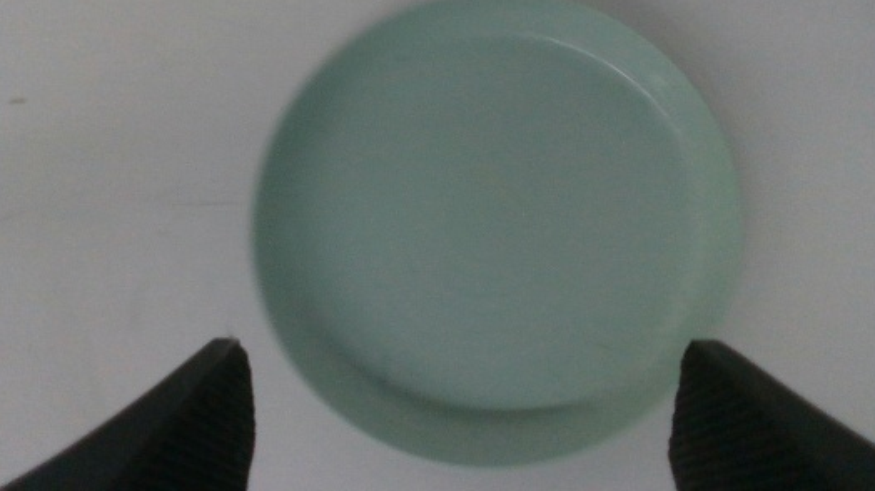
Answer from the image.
Query: Could you work out how far sideways the hand has to go to line up with the mint bowl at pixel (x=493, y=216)?
Result: Right by 21 millimeters
Query: What's the along-axis gap between the gripper tips and the mint bowl?
Result: 177 millimeters
